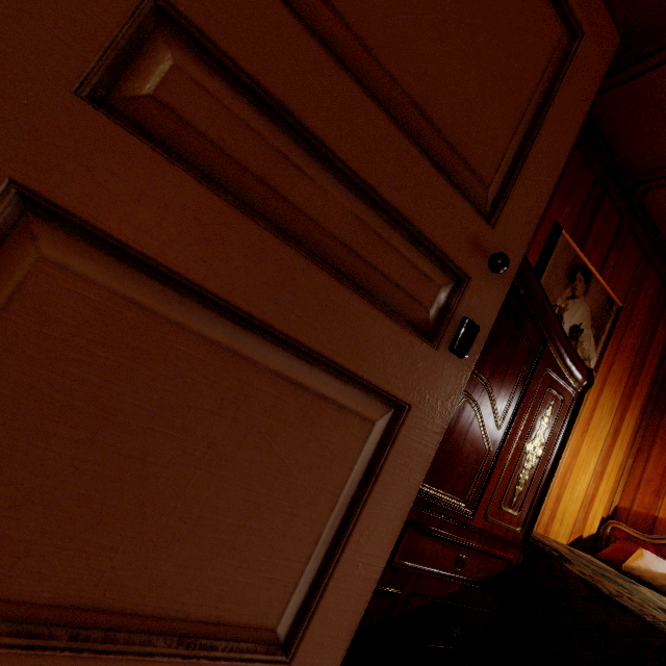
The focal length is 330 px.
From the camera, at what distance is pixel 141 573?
578 millimetres

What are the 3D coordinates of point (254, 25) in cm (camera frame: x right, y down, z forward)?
(-14, -54, 58)

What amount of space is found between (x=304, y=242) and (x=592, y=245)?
99.2 inches

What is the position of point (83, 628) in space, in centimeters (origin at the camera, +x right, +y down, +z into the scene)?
(-42, 50, 56)

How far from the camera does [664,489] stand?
265 cm

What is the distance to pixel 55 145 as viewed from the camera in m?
0.48

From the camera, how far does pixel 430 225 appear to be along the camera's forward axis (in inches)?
31.2

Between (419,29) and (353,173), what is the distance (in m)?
0.37

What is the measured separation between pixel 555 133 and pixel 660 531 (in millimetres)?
3230

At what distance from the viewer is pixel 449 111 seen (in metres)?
0.79

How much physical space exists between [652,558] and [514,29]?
311cm

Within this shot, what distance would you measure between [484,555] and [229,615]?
1.02 m

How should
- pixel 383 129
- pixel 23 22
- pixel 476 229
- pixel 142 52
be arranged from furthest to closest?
pixel 476 229 > pixel 383 129 > pixel 142 52 > pixel 23 22

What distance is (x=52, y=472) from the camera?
51 centimetres

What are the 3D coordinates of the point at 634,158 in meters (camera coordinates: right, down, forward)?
(1.96, -1.13, 2.17)

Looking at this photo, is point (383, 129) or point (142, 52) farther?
point (383, 129)

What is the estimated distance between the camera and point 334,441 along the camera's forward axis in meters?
0.73

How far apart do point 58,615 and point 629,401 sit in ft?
11.9

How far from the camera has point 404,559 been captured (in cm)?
107

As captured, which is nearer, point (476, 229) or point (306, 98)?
point (306, 98)

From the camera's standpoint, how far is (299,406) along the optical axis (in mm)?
683

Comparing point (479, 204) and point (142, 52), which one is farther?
point (479, 204)

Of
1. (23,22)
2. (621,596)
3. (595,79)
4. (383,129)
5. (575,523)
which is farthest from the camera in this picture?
(575,523)
